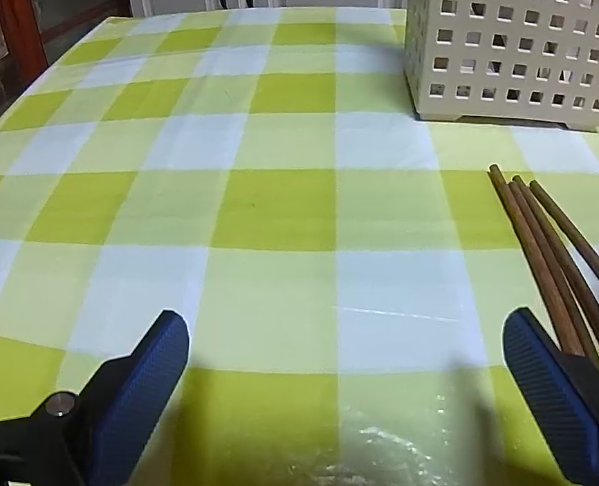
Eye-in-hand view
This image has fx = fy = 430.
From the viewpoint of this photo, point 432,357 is 0.151 m away.
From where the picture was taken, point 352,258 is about 0.185 m away.
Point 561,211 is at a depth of 0.191 m.
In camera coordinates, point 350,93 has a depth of 0.279 m.
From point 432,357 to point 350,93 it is 0.195 m.
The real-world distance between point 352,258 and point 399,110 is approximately 0.129 m.
